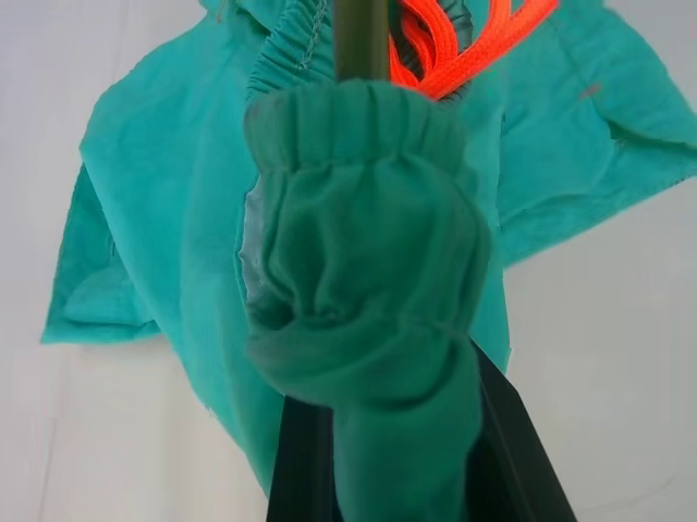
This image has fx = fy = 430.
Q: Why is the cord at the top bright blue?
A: It's orange, not blue.
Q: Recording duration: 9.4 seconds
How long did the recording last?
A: The recording lasted 9.4 seconds.
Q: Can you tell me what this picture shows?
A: A teal-green piece of clothing with gathered elastic edges and a bright orange cord lies on a pale surface, with more green fabric close to the camera and black gripper fingers below.
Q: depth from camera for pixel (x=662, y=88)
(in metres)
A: 0.161 m.
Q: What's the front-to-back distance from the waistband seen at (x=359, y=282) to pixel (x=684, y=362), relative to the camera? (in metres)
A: 0.087 m.
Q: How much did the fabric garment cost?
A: I can't tell its price from a photo.
